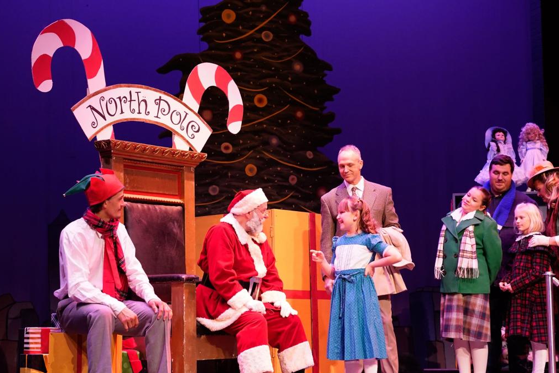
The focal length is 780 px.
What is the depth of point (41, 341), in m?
4.273
